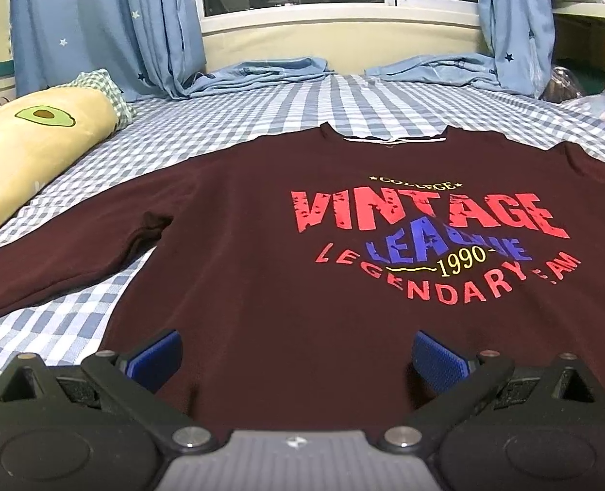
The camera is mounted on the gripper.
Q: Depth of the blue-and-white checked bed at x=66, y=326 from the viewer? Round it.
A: 24 centimeters.
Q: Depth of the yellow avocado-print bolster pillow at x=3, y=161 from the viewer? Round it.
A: 44 centimeters.
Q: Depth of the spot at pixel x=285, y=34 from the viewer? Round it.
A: 124 centimeters.
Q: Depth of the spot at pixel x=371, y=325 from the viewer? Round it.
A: 21 centimeters.
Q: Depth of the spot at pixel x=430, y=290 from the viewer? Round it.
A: 24 centimeters.
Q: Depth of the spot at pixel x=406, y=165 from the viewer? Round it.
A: 44 centimeters.
